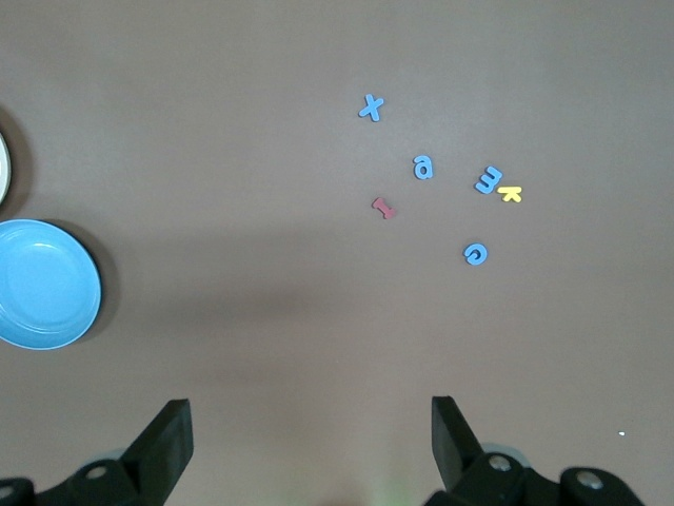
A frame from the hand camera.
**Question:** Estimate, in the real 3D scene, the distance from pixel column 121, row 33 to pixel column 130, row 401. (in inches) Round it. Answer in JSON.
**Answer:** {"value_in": 22}

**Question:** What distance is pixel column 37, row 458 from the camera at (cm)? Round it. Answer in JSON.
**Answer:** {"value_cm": 67}

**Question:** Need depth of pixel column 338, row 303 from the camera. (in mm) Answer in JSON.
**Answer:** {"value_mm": 623}

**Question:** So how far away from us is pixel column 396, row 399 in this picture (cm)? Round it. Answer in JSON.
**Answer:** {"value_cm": 65}

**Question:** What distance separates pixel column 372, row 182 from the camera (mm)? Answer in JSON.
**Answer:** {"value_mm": 590}

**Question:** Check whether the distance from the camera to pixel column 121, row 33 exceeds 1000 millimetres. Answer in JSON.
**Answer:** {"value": false}

